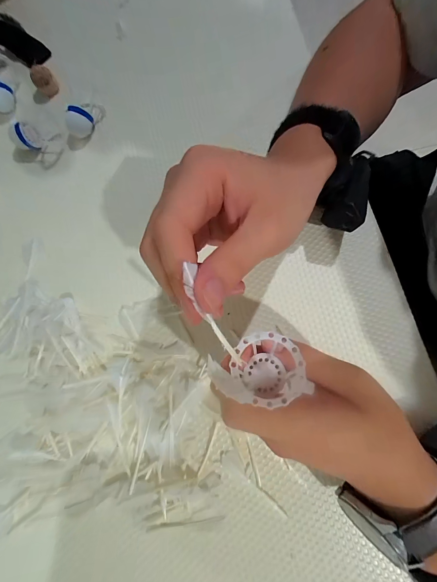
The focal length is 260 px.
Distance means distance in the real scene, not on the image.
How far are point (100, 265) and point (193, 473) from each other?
0.719ft

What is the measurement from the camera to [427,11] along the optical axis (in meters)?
0.23

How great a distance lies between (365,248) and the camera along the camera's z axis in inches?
10.46

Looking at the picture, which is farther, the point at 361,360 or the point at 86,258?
the point at 86,258

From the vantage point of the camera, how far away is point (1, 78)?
33.4 centimetres

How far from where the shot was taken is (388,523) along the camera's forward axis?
6.31 inches

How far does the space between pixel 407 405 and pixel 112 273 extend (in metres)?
0.31

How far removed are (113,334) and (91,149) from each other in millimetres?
217

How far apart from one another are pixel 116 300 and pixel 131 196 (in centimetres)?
11.5

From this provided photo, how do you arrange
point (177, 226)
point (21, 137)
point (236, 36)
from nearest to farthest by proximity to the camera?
point (177, 226)
point (21, 137)
point (236, 36)

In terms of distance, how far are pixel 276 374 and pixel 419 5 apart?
13.42 inches

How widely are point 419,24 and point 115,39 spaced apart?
355 millimetres

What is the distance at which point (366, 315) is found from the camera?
255 mm

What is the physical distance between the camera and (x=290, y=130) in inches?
8.21

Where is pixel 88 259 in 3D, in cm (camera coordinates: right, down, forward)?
(-13.7, -3.3, 27.5)

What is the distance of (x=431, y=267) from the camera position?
337 millimetres

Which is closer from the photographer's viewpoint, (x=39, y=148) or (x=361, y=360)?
(x=361, y=360)

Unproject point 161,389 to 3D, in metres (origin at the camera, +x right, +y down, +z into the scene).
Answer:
(-0.053, 0.091, 0.242)

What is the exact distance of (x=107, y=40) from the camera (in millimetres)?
352

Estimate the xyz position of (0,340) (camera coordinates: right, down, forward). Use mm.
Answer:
(-218, 50, 261)

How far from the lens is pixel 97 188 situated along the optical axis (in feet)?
0.93

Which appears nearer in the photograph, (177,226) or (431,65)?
(177,226)

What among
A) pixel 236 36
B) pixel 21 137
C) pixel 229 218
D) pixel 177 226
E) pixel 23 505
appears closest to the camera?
pixel 177 226
